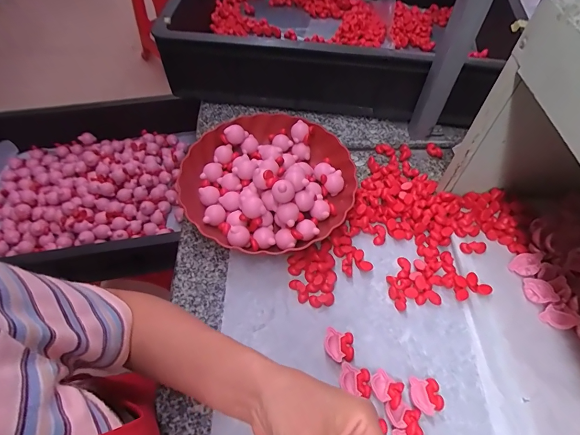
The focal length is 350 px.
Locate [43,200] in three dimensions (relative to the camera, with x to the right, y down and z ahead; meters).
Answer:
(-0.545, -0.038, 0.783)

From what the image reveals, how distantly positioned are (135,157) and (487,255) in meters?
0.758

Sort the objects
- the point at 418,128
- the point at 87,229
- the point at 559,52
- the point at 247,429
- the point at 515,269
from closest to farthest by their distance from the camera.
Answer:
the point at 559,52, the point at 247,429, the point at 515,269, the point at 418,128, the point at 87,229

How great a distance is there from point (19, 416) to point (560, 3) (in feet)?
1.557

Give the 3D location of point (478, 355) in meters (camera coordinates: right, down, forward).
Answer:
(0.219, 0.161, 0.412)

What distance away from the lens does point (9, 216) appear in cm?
76.2

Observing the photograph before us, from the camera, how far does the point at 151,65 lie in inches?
79.02

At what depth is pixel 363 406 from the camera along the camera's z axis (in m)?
0.240

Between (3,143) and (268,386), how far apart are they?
941 millimetres

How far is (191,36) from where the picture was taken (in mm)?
531

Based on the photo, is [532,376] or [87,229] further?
[87,229]

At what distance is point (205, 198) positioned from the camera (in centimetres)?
49.9

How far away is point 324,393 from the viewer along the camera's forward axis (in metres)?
0.243

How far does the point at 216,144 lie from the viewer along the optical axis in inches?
21.36

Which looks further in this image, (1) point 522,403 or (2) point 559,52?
(1) point 522,403

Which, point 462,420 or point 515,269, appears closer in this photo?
point 462,420

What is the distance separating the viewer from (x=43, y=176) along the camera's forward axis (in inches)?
31.73

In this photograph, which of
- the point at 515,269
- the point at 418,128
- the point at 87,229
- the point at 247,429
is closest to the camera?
the point at 247,429

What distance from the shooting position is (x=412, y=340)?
42.2cm

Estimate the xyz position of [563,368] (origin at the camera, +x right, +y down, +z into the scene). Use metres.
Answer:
(0.299, 0.165, 0.387)

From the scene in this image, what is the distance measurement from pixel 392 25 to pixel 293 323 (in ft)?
2.137

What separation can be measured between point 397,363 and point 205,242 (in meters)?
0.287

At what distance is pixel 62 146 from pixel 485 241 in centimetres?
94.4
